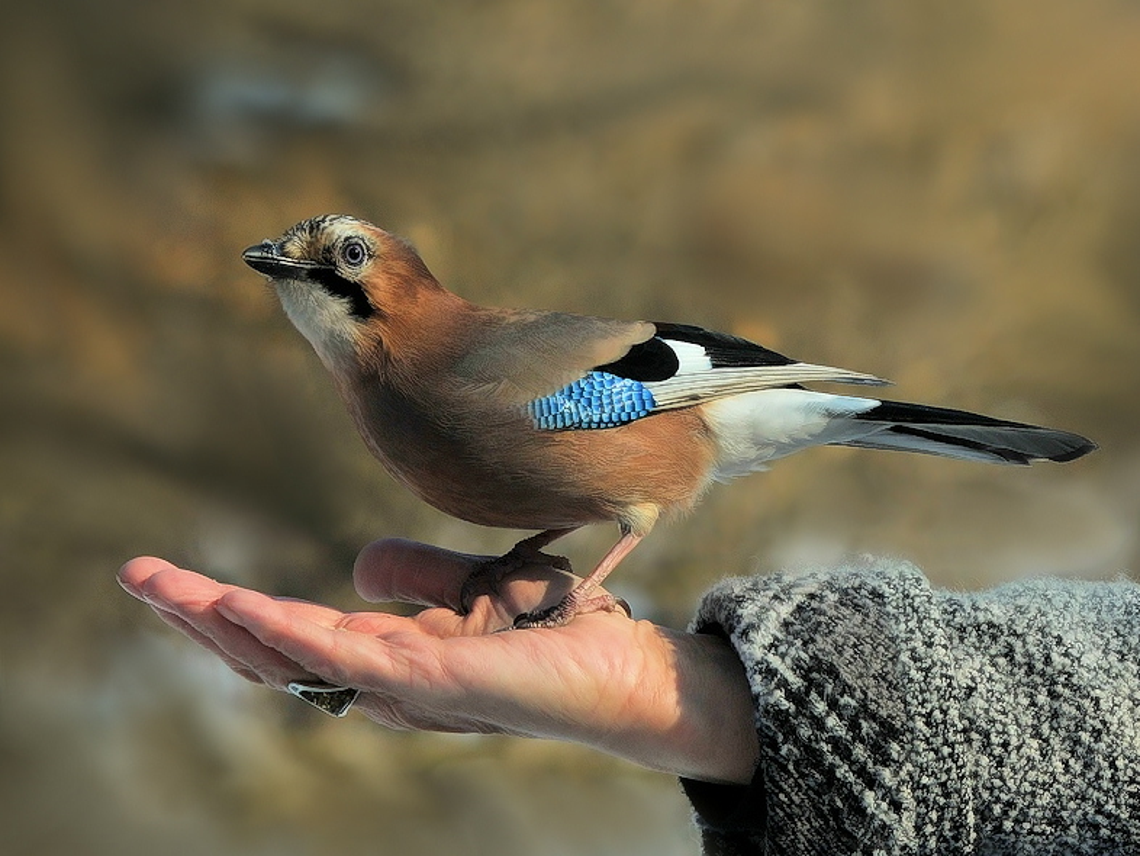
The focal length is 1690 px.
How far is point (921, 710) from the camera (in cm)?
52.0
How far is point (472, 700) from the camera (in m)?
0.552
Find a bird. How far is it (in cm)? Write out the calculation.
Location: (573, 401)
Edge pixels: (242, 256), (1095, 447)
Apparent size = √((1095 - 242)² + (447 - 256)²) = 874 px
Physical size ≈ 32.0 cm
Depth = focal length × physical size / apparent size = 1690 × 32.0 / 874 = 61.9 cm
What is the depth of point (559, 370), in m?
0.617
